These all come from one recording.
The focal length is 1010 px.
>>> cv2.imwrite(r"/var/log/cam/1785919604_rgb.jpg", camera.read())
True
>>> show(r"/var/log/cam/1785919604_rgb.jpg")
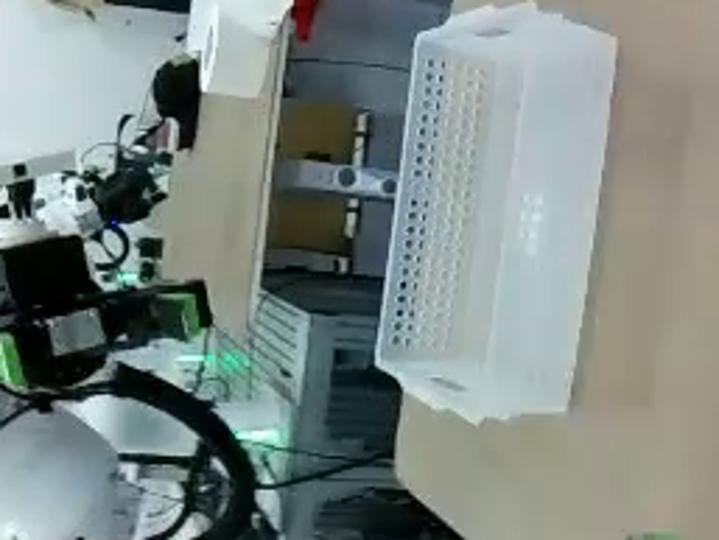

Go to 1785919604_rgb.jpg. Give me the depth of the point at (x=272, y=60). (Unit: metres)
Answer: approx. 1.68 meters
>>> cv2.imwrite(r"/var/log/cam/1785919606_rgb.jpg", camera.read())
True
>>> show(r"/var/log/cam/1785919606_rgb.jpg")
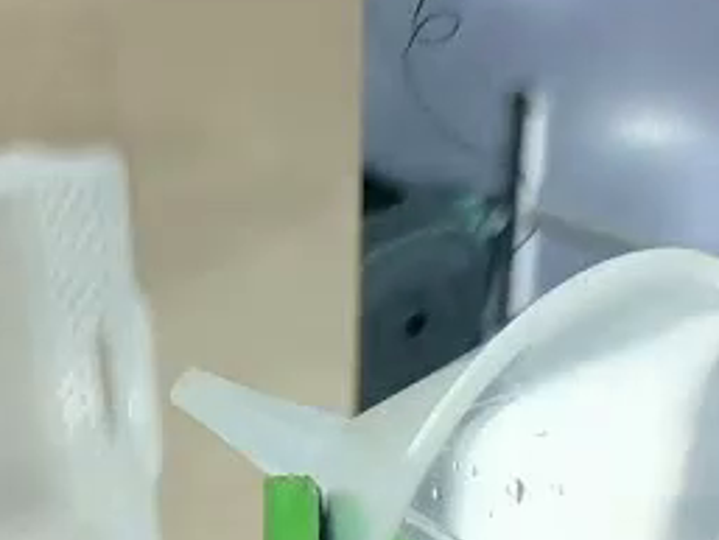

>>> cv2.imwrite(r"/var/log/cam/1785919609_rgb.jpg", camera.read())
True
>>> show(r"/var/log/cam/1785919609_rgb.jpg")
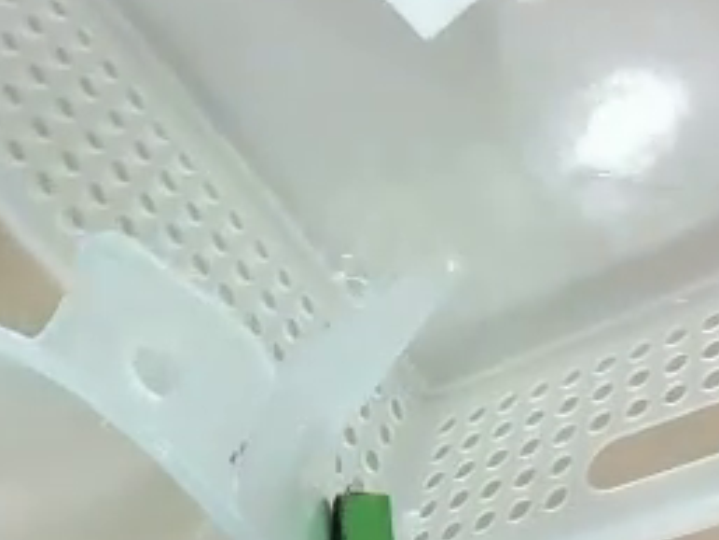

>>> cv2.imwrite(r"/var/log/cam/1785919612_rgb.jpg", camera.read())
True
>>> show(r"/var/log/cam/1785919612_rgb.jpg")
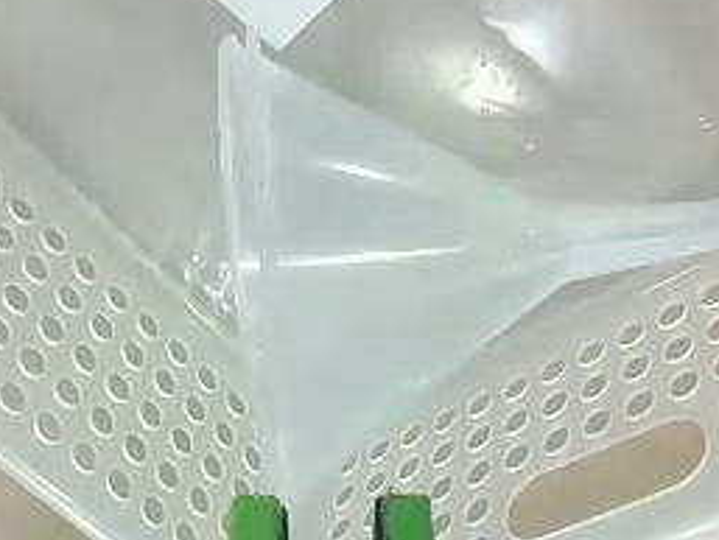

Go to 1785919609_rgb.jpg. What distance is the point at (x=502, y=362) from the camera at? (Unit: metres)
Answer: approx. 0.33 meters
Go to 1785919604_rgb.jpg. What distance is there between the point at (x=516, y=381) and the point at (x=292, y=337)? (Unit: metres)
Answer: approx. 1.28 meters
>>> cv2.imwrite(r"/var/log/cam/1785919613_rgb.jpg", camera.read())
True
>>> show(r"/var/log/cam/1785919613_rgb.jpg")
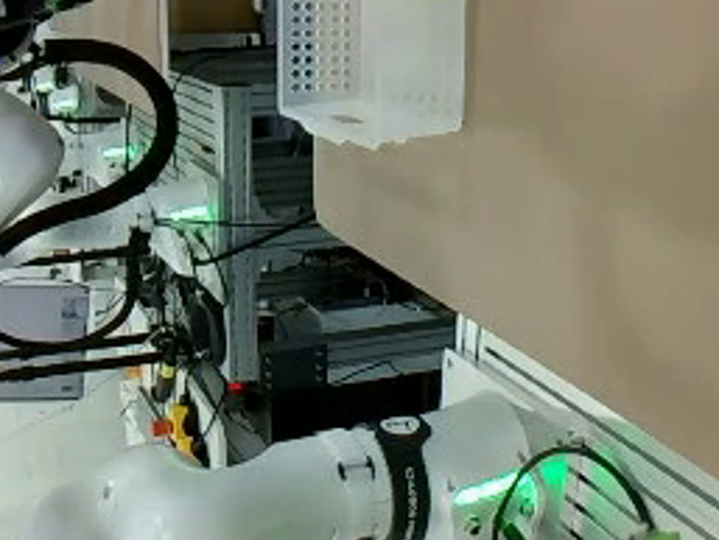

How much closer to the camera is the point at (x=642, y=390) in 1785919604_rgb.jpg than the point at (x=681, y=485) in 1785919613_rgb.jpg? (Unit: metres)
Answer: 0.12 meters
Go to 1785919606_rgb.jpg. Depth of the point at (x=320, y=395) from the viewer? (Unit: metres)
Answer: approx. 0.60 meters
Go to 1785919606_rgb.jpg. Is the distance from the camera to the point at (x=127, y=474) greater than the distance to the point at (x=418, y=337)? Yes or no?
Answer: no
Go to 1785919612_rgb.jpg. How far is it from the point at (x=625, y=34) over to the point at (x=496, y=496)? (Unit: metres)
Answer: approx. 0.12 meters
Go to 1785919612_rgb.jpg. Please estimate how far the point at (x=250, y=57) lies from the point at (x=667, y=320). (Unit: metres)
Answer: approx. 0.12 meters
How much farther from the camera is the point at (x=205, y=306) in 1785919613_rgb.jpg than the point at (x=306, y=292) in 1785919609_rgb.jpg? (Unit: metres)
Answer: 1.69 meters
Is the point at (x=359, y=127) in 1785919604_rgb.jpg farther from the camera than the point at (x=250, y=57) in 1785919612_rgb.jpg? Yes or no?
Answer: yes
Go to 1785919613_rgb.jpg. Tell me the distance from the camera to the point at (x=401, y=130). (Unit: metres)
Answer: approx. 0.72 meters
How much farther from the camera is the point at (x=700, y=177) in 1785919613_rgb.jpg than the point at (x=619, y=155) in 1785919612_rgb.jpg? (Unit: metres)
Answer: 0.27 meters
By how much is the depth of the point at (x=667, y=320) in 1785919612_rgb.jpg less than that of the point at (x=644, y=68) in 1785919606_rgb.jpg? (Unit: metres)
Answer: 2.05 meters
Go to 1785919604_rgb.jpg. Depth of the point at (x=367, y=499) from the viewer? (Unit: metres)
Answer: approx. 2.33 meters
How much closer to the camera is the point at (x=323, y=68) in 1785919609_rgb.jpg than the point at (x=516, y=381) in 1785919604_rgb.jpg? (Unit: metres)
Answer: 0.39 meters
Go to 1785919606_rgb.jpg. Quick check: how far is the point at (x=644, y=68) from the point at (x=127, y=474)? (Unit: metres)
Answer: approx. 2.09 meters
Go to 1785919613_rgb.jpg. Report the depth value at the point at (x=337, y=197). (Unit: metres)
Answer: approx. 0.98 meters
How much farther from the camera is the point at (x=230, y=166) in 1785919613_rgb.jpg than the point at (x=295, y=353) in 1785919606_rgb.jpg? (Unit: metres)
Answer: 1.30 meters
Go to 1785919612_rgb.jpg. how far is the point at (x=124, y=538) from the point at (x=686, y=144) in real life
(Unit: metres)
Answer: approx. 0.17 meters
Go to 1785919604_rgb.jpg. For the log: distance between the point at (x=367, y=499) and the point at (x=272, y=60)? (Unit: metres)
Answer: approx. 1.12 meters
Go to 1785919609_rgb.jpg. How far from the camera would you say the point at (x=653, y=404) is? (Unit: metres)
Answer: approx. 0.27 meters
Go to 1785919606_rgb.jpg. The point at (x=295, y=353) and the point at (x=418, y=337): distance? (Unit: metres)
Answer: approx. 0.78 meters
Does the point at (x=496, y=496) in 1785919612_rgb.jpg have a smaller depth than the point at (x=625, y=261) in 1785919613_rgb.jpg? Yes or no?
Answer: yes
